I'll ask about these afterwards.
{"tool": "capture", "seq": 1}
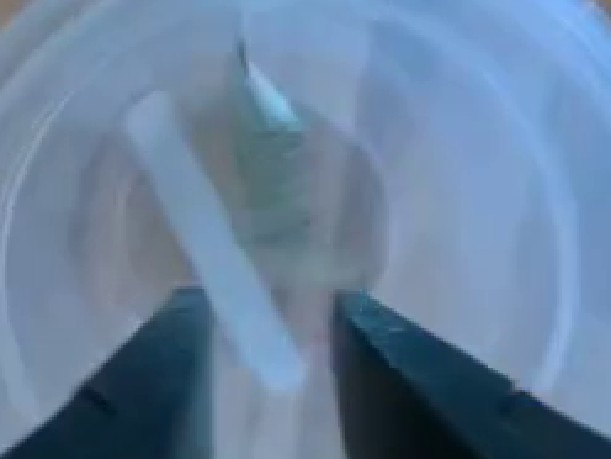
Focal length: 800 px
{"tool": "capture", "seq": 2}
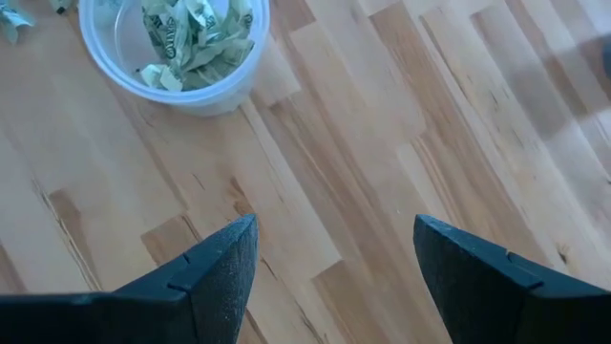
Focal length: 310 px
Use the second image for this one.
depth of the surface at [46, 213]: 24.1 cm
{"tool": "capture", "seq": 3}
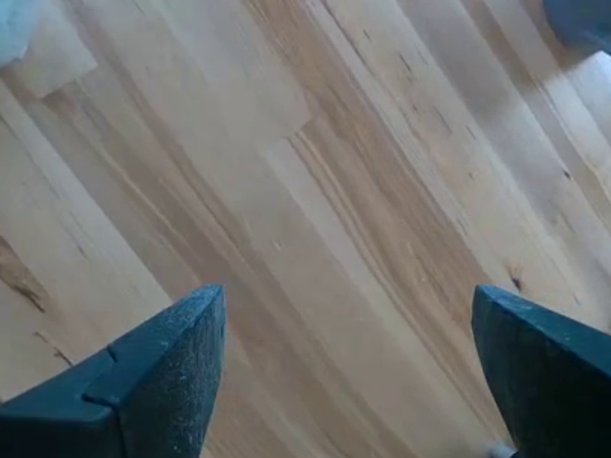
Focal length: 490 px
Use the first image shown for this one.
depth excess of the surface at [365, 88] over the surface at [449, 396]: 9.9 cm
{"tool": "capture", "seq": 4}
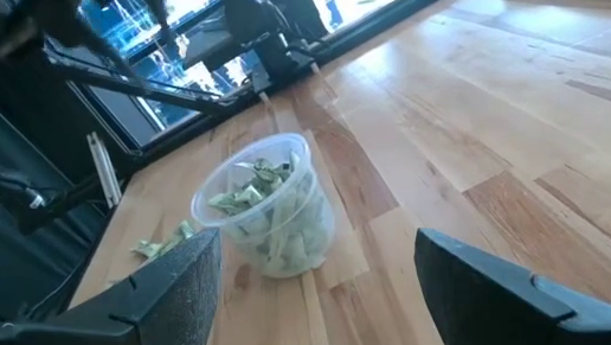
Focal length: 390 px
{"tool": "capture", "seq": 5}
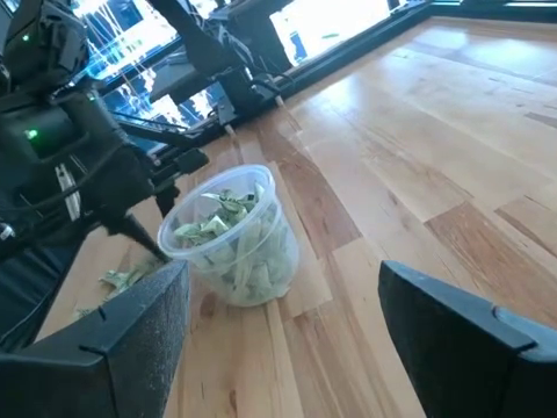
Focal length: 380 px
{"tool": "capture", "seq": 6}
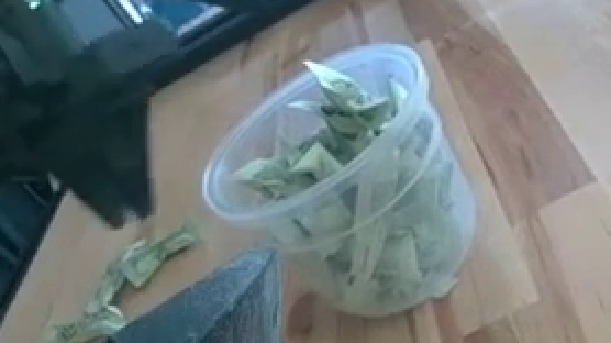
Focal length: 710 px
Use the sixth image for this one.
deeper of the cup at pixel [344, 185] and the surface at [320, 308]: The surface at [320, 308]
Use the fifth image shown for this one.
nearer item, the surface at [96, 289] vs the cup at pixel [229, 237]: The cup at pixel [229, 237]
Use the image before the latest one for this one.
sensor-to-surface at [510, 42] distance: 48.1 cm
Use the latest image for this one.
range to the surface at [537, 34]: 42.9 cm
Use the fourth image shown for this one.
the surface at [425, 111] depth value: 42.5 cm
